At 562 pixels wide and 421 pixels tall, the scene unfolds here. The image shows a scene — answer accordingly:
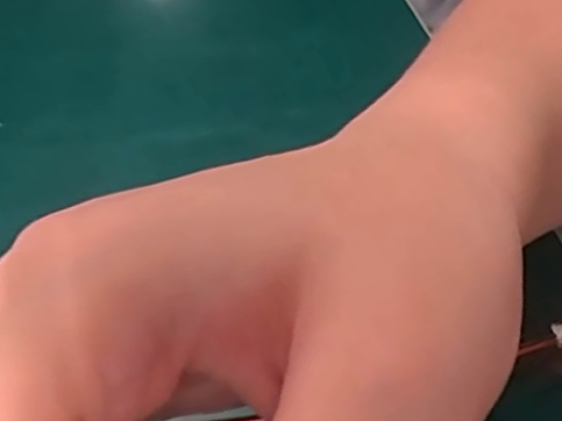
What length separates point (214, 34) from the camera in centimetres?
38.1

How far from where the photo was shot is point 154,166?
298mm

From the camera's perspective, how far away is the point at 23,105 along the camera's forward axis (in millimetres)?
333

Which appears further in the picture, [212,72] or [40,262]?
[212,72]

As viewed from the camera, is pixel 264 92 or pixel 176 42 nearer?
pixel 264 92

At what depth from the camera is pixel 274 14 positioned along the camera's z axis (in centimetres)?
40.2

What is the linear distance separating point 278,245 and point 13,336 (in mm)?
35

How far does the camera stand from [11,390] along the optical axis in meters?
0.09

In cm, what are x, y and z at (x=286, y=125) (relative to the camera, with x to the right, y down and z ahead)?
(0.3, -3.6, 31.5)

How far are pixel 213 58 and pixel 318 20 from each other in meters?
0.07

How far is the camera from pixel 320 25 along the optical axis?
388 mm

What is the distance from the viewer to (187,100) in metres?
0.33

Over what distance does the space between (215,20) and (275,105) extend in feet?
0.32

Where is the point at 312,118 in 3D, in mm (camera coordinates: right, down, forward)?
(14, -40, 319)

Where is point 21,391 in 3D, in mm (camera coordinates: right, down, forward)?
(-31, 22, 91)

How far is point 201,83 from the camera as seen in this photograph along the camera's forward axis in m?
0.34

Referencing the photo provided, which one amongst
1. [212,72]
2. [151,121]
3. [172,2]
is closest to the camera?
[151,121]

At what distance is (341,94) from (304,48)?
2.11 inches

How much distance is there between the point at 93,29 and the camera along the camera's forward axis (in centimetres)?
38.3

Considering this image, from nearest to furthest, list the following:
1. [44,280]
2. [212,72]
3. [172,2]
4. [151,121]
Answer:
[44,280]
[151,121]
[212,72]
[172,2]

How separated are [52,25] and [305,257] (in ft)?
1.08

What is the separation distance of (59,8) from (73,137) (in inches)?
4.74

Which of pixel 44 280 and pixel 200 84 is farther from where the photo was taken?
pixel 200 84
